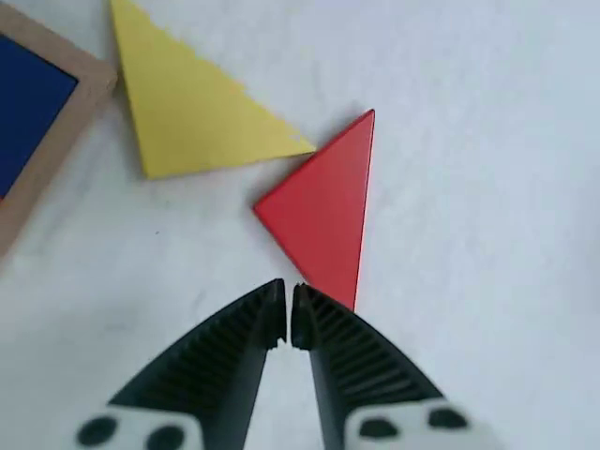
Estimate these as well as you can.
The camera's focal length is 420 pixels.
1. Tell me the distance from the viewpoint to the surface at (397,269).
Approximately 0.19 metres.
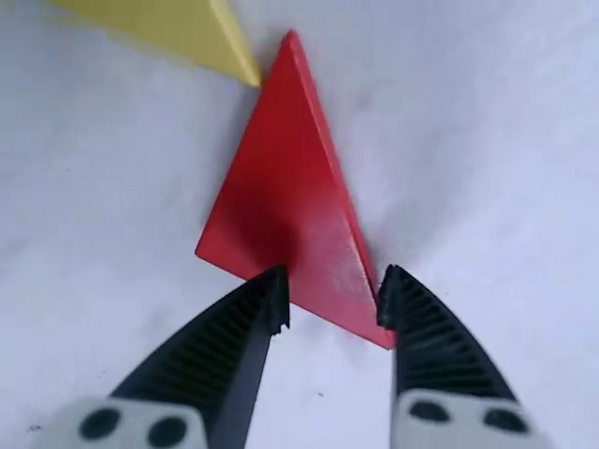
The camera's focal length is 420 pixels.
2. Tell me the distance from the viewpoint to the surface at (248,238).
Approximately 0.13 metres.
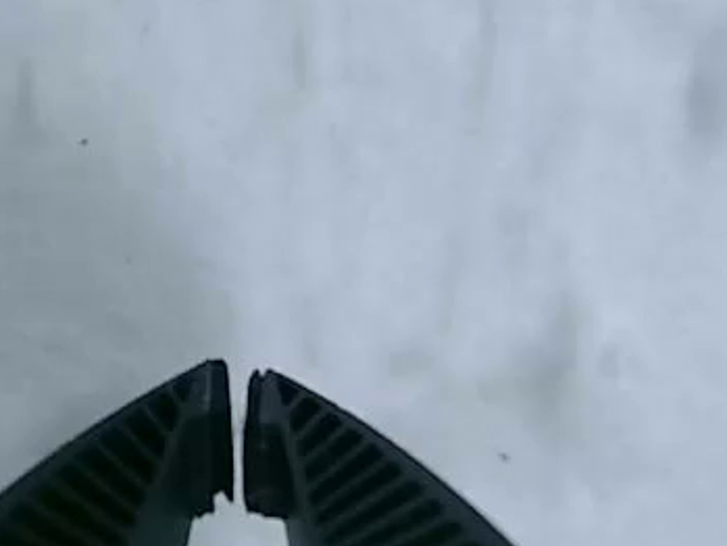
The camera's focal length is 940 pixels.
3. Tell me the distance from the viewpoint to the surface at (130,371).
Approximately 0.13 metres.
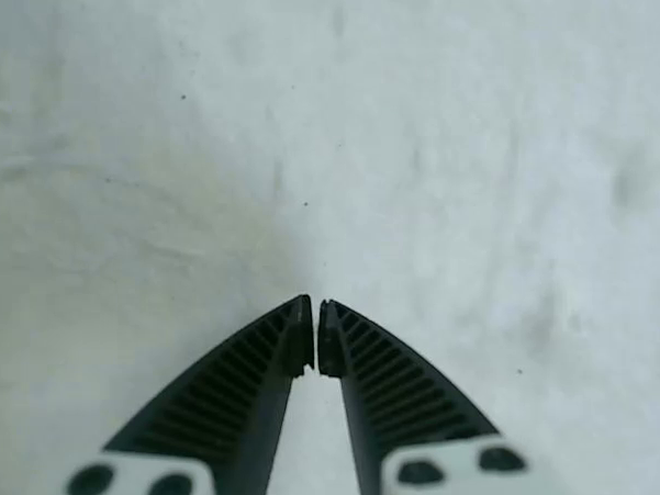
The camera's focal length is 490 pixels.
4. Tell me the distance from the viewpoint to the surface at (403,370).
Approximately 0.10 metres.
